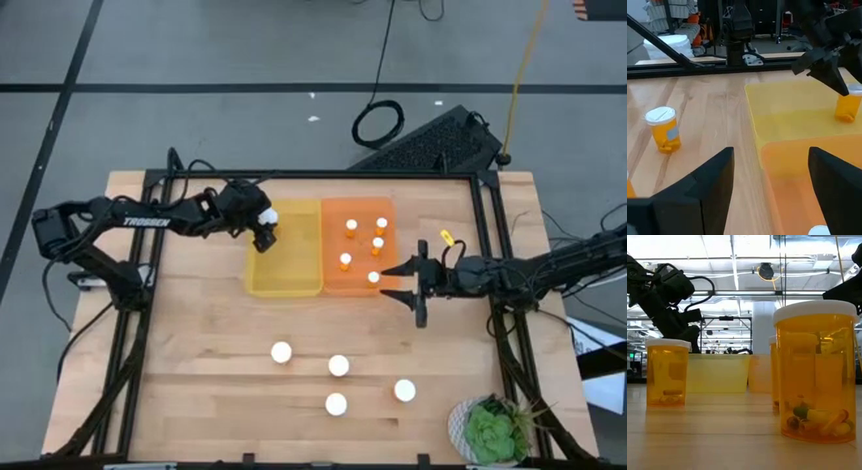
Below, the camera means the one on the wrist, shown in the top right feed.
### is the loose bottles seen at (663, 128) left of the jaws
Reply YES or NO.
YES

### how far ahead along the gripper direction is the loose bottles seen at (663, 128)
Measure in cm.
20.0

